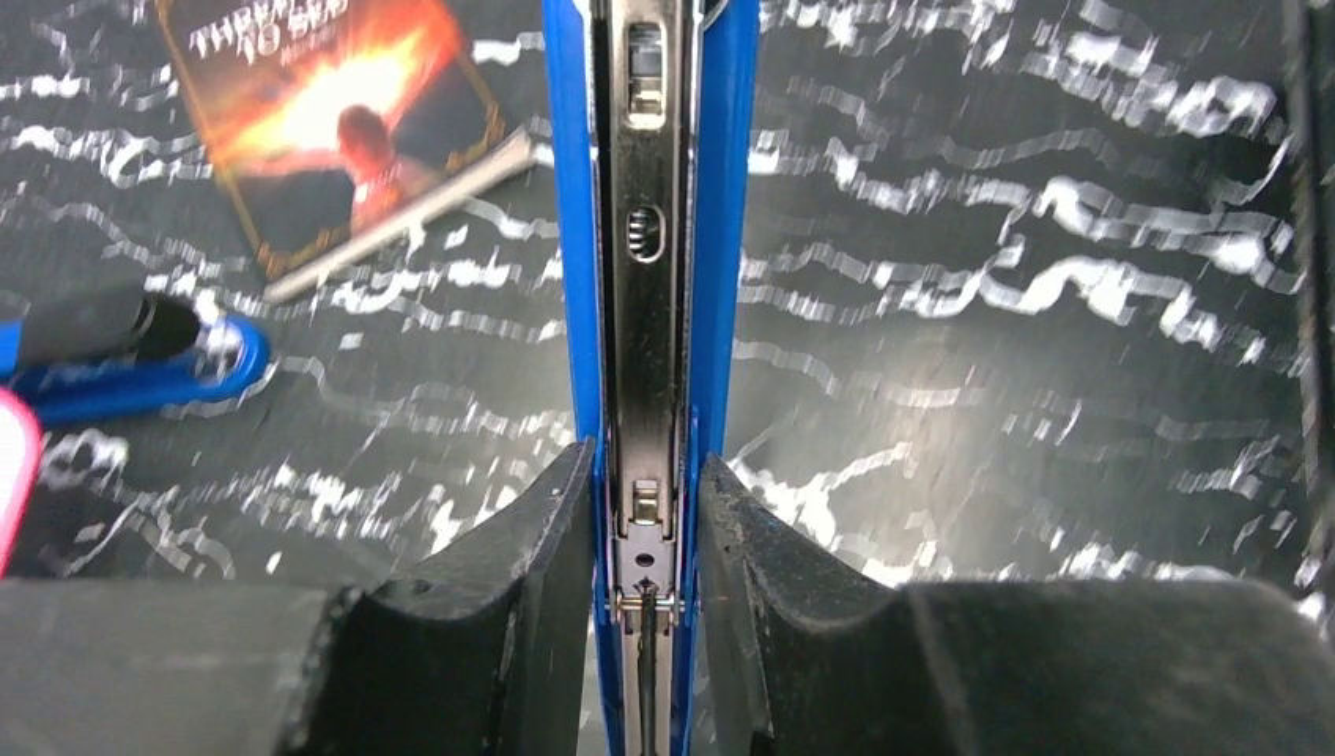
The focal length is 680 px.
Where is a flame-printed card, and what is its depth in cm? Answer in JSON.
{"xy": [345, 111], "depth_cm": 34.0}
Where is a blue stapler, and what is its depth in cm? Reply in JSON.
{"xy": [114, 353], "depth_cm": 26.3}
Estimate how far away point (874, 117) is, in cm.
33.1
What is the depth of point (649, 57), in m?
0.100
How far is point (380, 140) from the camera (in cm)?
33.3
